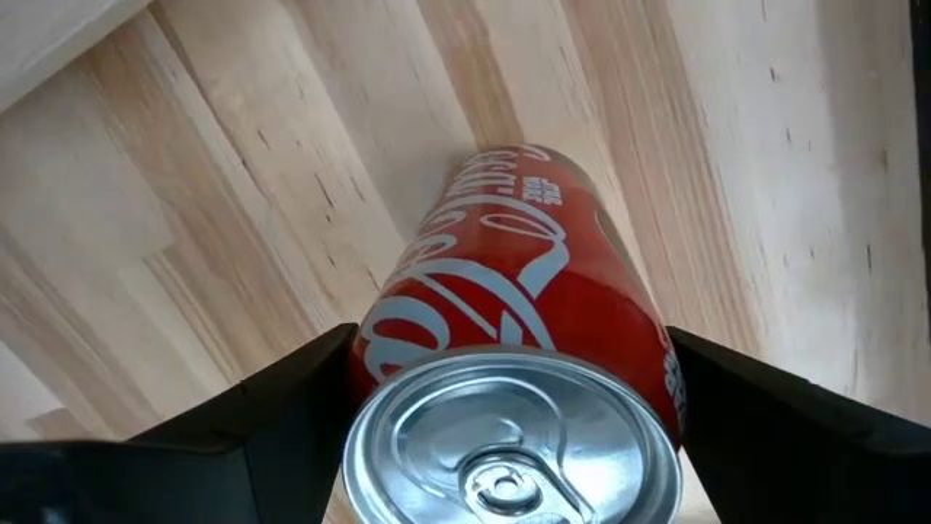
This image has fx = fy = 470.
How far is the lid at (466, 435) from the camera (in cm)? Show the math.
Real size ≈ 4.8 cm
Opposite edges: (349, 435), (665, 435)
Size in the image = 665 − 349 = 316 px
Distance from the camera = focal length × real size ÷ size in the image = 470 × 4.8 ÷ 316 = 7.1 cm
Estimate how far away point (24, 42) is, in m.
0.13
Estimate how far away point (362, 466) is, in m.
0.08
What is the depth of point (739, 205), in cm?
17.3
